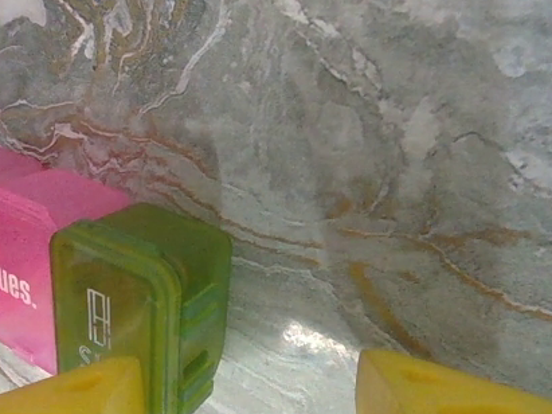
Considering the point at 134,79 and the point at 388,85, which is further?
the point at 134,79

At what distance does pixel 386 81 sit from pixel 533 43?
22 millimetres

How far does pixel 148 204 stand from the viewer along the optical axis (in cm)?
11.5

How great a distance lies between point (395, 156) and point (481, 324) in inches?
1.22

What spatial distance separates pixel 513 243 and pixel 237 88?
5.6 centimetres

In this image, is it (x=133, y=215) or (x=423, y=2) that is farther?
(x=133, y=215)

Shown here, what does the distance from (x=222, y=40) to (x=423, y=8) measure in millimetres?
38

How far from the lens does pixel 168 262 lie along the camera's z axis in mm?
91

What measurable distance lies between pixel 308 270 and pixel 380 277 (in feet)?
0.05

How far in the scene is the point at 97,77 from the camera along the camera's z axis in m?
0.12

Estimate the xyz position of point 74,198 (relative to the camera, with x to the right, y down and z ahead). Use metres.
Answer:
(-0.044, -0.002, 0.112)

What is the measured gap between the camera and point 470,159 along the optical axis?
0.08 meters

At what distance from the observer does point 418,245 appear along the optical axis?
9.1 cm

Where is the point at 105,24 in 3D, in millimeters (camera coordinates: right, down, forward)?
(-38, -41, 113)

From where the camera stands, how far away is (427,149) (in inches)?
3.42

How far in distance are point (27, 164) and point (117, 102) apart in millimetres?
34

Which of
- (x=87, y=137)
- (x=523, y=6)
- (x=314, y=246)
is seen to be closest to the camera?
(x=523, y=6)

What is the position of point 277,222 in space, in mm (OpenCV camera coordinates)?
(0, 3, 103)

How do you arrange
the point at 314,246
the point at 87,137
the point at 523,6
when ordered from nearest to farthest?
the point at 523,6 < the point at 314,246 < the point at 87,137

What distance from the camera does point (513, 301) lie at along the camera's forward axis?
8.6 centimetres

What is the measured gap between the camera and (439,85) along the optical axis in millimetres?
84

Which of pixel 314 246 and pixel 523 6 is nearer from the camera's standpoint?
pixel 523 6

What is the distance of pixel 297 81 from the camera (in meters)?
0.10
